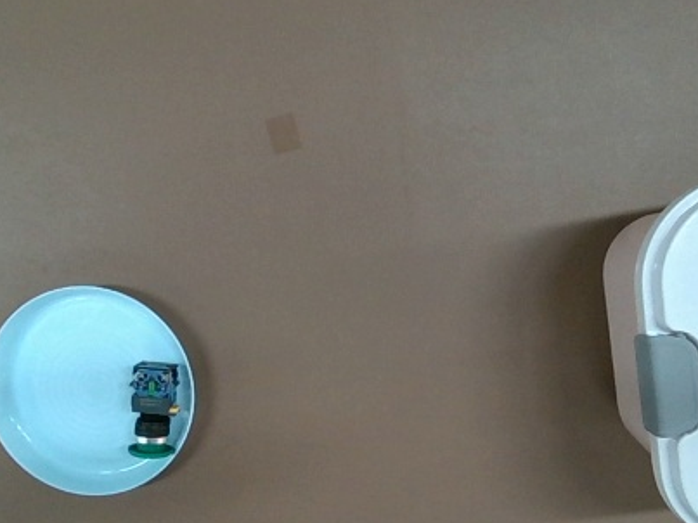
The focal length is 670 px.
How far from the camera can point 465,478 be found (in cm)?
58.0

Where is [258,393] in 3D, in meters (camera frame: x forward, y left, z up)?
(0.575, 0.079, -0.116)

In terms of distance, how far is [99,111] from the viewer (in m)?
0.561

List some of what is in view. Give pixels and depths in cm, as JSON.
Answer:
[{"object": "light blue plate", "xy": [64, 388], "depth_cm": 56.9}, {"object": "blue-and-black switch", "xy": [155, 409], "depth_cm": 54.4}]

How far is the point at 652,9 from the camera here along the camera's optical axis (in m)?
0.562

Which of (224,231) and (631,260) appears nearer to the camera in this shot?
(631,260)

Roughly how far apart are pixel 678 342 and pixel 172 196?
393 millimetres

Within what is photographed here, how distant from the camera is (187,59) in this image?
1.837 feet

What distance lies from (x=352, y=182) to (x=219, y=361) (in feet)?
0.623

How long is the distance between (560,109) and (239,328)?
1.045 ft

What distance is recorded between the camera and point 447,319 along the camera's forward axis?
0.573 meters

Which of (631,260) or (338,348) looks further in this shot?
(338,348)

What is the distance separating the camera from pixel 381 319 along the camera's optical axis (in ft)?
1.878

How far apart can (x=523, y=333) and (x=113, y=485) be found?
1.242 ft

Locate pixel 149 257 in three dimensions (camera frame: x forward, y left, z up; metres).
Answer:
(0.568, 0.171, 0.004)

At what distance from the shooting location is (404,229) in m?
0.569

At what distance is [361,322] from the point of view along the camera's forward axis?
572 mm

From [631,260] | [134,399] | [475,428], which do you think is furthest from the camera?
[475,428]
